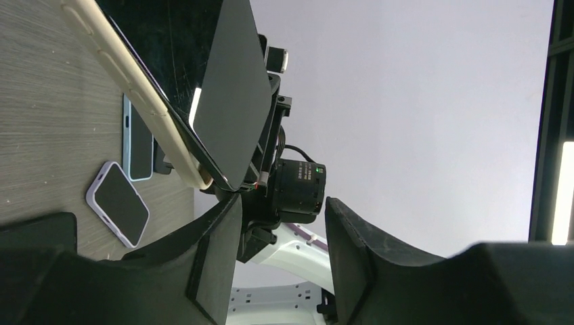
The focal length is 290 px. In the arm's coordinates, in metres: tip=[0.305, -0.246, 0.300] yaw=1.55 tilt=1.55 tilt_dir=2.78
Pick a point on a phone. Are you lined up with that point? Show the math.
Phone: at (226, 89)
Going straight down, the gripper lands: left of the image
Error right in the image ≈ -0.036 m (measured parallel to the ground, though from here the point appears right of the landing spot)
Error up in the image ≈ 0.043 m
Image right, in the arm's axes = (cos(yaw), sin(yaw)) = (cos(1.55), sin(1.55)) = (0.021, 1.000)
Image up, in the arm's axes = (-sin(yaw), cos(yaw)) = (-1.000, 0.021)
Move = error right * image right + error up * image up = -0.036 * (0.021, 1.000) + 0.043 * (-1.000, 0.021) = (-0.044, -0.035) m
Target = tip + move = (0.305, -0.246) + (-0.044, -0.035) = (0.261, -0.281) m
Length of the move = sqrt((-0.044)^2 + (-0.035)^2) = 0.056 m
Lined up (within 0.02 m)? 0.056 >= 0.02, so no
